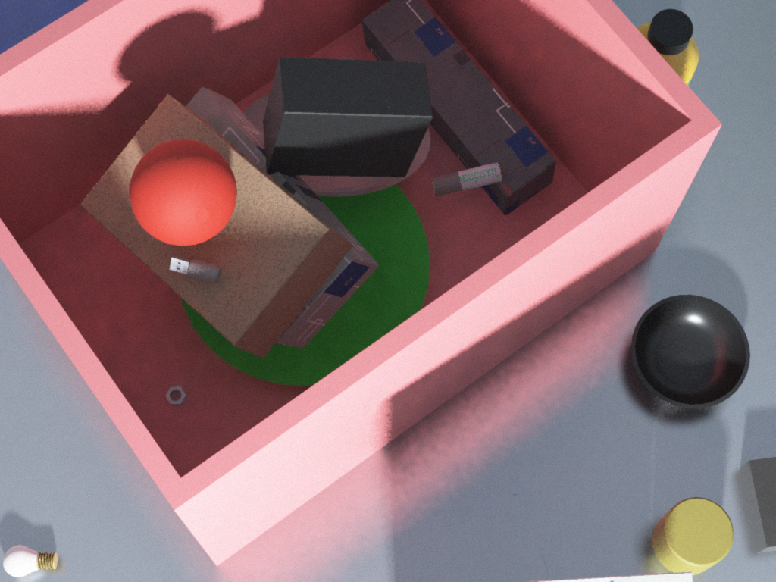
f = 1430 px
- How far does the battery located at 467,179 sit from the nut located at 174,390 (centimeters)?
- 26.2 centimetres.
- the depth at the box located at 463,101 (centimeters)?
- 106.7 centimetres.
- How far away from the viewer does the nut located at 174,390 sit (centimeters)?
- 103.3 centimetres.
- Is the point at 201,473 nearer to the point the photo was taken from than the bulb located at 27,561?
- Yes.
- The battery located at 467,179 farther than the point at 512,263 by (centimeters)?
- 19.6 centimetres.
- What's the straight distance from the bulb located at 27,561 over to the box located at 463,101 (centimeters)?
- 45.5 centimetres.
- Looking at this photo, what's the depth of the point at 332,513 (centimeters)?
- 101.2 centimetres.
